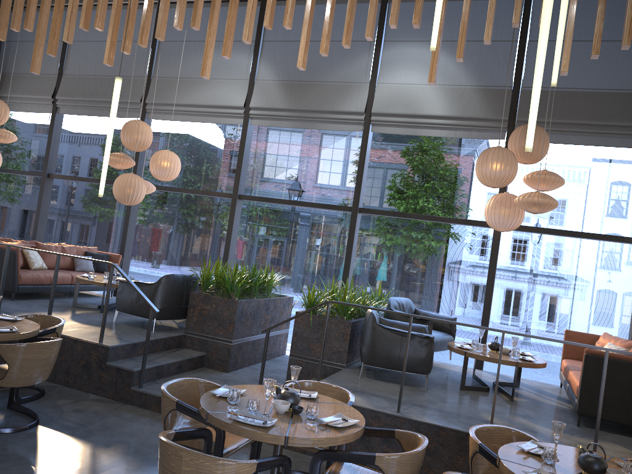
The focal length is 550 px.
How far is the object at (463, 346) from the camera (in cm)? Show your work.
Edges: (454, 345), (474, 347)
Real size ~ 22.0 cm
Size in the image = sqrt((474 - 454)**2 + (347 - 345)**2) = 20 px
Depth = focal length * real size / size in the image = 550 * 22.0 / 20 = 605.0 cm
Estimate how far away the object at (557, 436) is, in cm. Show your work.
Edges: (554, 420), (556, 461)
Real size ~ 25.6 cm
Size in the image = sqrt((556 - 554)**2 + (461 - 420)**2) = 41 px
Depth = focal length * real size / size in the image = 550 * 25.6 / 41 = 343.4 cm
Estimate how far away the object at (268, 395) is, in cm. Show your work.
Edges: (268, 378), (268, 414)
Real size ~ 22.5 cm
Size in the image = 414 - 378 = 36 px
Depth = focal length * real size / size in the image = 550 * 22.5 / 36 = 343.8 cm
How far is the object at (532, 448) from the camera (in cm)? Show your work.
Edges: (517, 443), (543, 451)
Real size ~ 16.9 cm
Size in the image = sqrt((543 - 517)**2 + (451 - 443)**2) = 27 px
Depth = focal length * real size / size in the image = 550 * 16.9 / 27 = 344.3 cm
